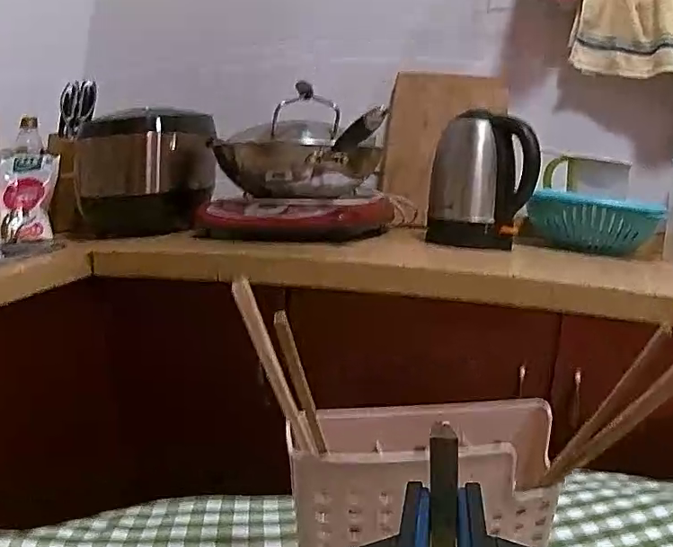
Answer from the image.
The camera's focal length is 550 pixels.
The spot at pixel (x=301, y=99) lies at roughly 0.886 m from the camera.
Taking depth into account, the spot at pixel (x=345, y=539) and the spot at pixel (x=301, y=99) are 0.730 m apart.
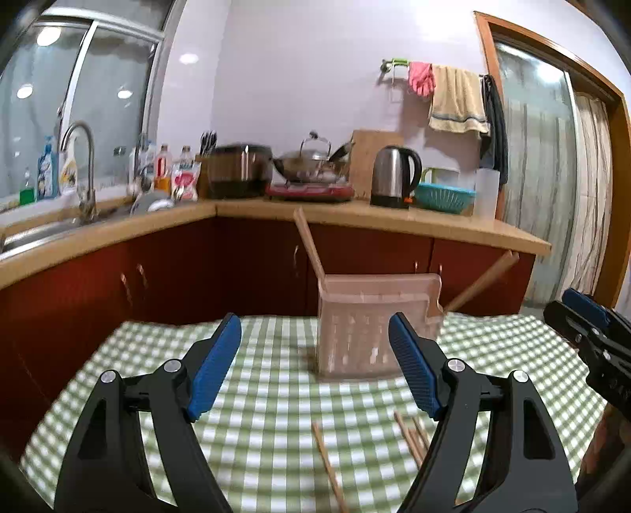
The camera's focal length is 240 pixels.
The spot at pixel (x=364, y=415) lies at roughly 0.260 m from the camera.
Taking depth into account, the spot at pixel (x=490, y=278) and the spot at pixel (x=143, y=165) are 1.284 m apart.
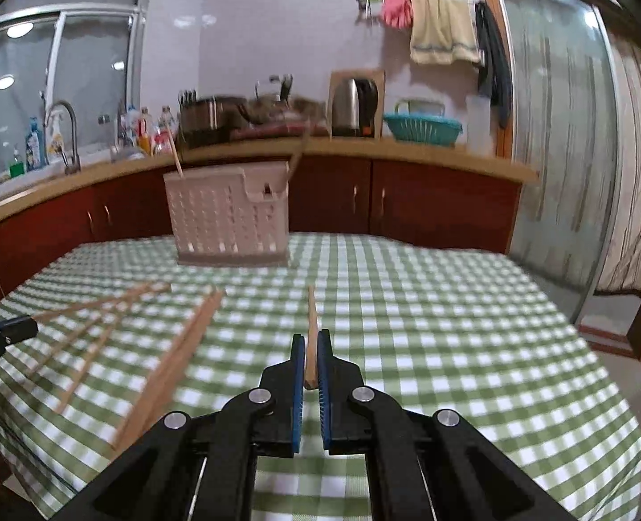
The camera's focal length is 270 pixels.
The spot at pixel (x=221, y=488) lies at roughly 0.039 m from the camera.
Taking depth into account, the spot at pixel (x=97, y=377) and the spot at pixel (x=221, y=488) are 0.246 m apart.
